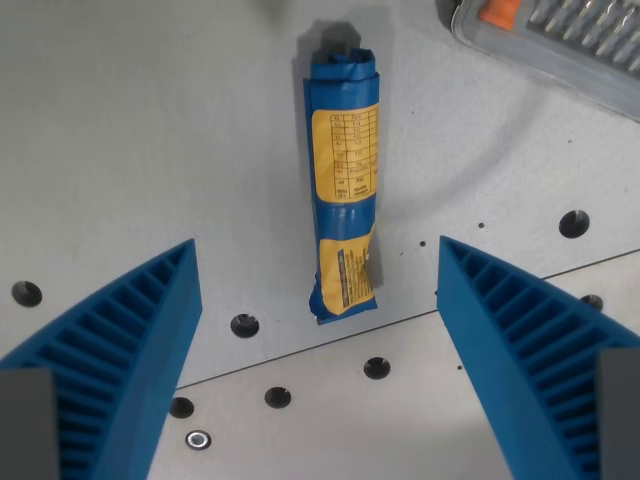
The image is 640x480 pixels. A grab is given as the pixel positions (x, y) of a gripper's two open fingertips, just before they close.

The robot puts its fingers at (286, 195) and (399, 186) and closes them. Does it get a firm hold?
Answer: Yes

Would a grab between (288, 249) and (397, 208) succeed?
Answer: Yes

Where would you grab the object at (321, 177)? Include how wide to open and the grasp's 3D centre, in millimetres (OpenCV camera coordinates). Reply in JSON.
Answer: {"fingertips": [[292, 192], [393, 186]], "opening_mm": 57, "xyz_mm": [11, -32, 340]}

